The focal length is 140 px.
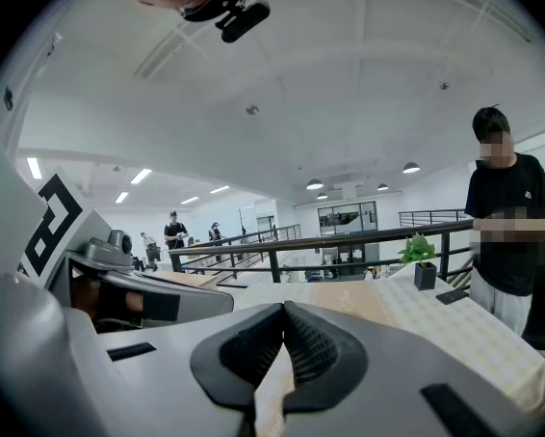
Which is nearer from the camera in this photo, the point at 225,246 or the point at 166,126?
the point at 225,246

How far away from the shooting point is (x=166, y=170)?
186.1 cm

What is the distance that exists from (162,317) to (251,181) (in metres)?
3.72

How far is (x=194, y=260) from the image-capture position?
207.1 centimetres

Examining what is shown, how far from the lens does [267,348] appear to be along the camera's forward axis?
0.256ft

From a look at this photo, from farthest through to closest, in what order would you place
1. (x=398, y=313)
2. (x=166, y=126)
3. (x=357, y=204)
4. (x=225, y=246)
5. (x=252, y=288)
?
(x=357, y=204) > (x=166, y=126) > (x=225, y=246) > (x=252, y=288) > (x=398, y=313)

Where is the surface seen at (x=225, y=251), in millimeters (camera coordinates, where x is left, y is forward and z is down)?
(451, 1350, 309)

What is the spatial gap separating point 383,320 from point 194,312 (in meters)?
0.62

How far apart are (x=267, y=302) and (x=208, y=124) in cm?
254.3

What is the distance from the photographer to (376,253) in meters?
5.23

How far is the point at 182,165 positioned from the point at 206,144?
523mm

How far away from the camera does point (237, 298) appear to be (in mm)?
774

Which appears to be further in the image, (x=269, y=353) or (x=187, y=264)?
(x=187, y=264)

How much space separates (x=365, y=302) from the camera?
1.703 ft

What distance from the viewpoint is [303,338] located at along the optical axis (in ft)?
0.24

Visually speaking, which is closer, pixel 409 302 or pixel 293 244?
pixel 409 302

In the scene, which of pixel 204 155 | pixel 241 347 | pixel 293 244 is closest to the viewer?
pixel 241 347

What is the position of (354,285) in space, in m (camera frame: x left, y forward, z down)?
(-0.467, 0.701, 0.377)

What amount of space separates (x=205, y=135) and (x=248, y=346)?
2697 mm

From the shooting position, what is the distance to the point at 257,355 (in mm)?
70

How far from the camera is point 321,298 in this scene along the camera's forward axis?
25.38 inches

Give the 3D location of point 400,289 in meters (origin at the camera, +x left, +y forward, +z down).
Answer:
(-0.639, 0.521, 0.352)

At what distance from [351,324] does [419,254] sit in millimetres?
690
